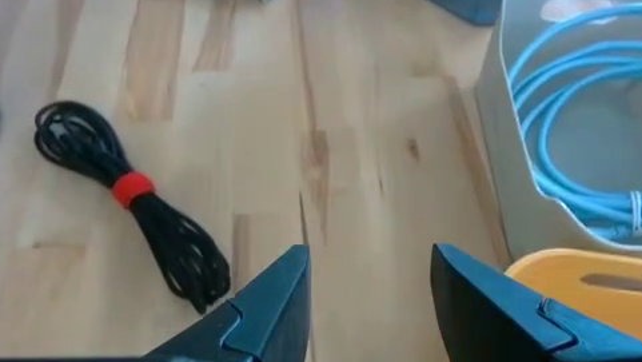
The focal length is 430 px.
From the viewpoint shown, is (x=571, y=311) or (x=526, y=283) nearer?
(x=571, y=311)

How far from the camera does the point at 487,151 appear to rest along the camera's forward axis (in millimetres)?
308

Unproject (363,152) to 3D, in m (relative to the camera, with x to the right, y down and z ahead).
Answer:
(0.031, -0.020, 0.307)

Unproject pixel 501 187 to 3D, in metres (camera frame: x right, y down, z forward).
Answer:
(0.119, 0.004, 0.279)

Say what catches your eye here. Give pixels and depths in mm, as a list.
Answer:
- yellow bin (637, 289): 205 mm
- pale bin (621, 130): 317 mm

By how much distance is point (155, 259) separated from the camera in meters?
0.250

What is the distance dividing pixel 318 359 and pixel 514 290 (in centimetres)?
17.8

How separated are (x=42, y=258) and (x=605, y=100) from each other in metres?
0.413

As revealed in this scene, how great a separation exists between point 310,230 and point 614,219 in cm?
17.9

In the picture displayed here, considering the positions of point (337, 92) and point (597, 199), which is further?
point (337, 92)

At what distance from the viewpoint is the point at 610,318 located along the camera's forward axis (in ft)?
0.722

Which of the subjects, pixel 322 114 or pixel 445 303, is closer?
pixel 445 303

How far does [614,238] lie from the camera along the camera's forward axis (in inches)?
9.50

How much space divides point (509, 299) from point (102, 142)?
11.21 inches

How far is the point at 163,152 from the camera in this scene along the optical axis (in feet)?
0.998

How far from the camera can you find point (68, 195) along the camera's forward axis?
11.25 inches

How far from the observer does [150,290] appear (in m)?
0.254

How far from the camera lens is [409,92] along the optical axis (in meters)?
0.337
